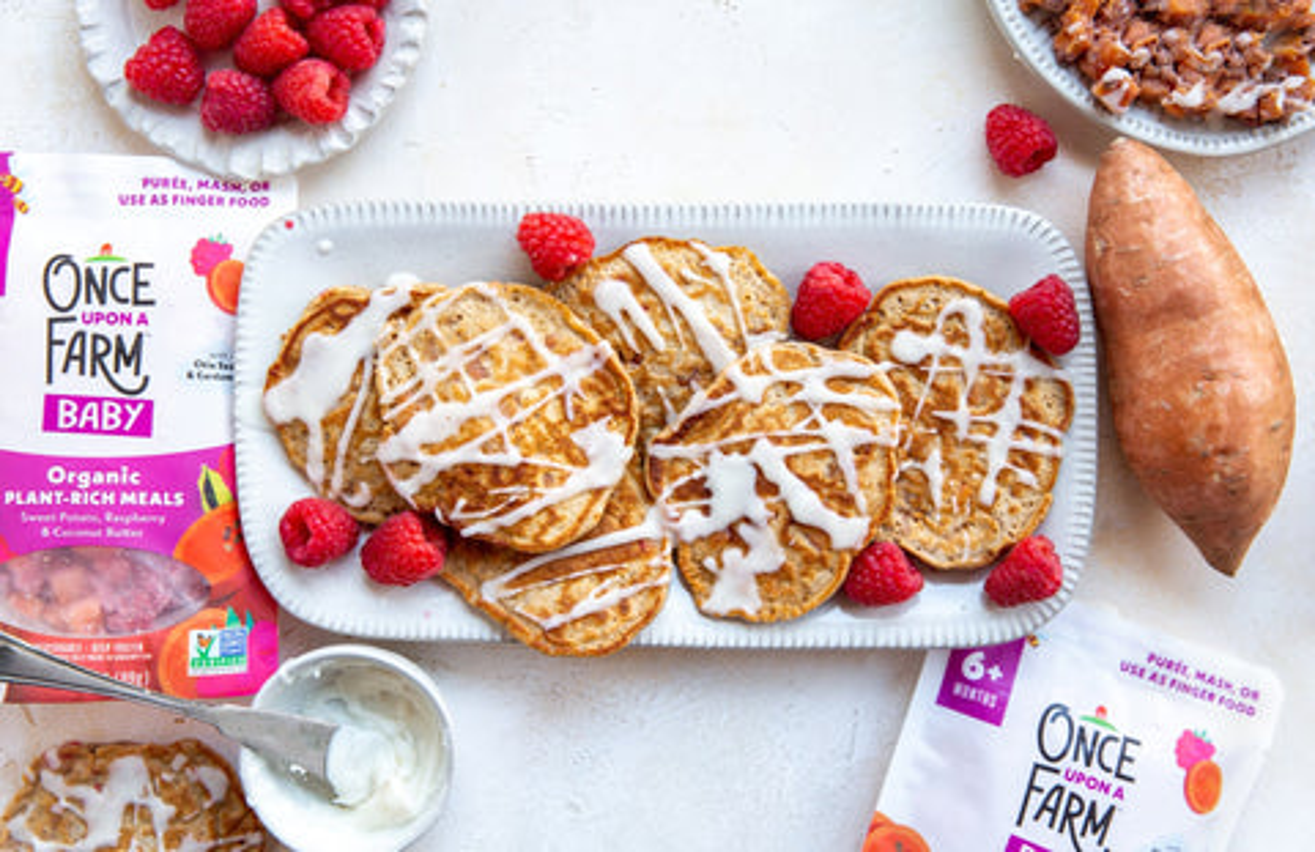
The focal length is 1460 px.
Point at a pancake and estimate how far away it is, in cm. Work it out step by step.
Location: (965, 420)
Opposite edges: (935, 278), (993, 560)
Span in the image = sqrt((993 - 935)^2 + (560 - 278)^2) = 288 px
Actual span: about 8.7 cm
Depth = focal length * actual span / span in the image = 1460 * 8.7 / 288 = 44.1 cm
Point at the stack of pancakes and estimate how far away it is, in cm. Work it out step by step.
Location: (667, 436)
Opposite edges: (272, 420), (1061, 442)
Span in the image = sqrt((1061 - 272)^2 + (442 - 420)^2) = 789 px
Actual span: about 23.6 cm
Depth = focal length * actual span / span in the image = 1460 * 23.6 / 789 = 43.7 cm
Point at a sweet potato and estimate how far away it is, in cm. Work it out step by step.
Location: (1184, 354)
Opposite edges: (1124, 141), (1234, 573)
Span in the image = sqrt((1234 - 1124)^2 + (573 - 141)^2) = 446 px
Actual span: about 13.2 cm
Depth = focal length * actual span / span in the image = 1460 * 13.2 / 446 = 43.2 cm
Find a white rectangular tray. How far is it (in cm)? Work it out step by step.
Location: (754, 228)
Opposite edges: (236, 384), (1091, 401)
Span in the image = sqrt((1091 - 236)^2 + (401 - 384)^2) = 855 px
Actual span: about 25.9 cm
Depth = focal length * actual span / span in the image = 1460 * 25.9 / 855 = 44.2 cm
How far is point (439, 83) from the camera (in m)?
0.464
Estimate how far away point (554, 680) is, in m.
0.463
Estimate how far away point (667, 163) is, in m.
0.464
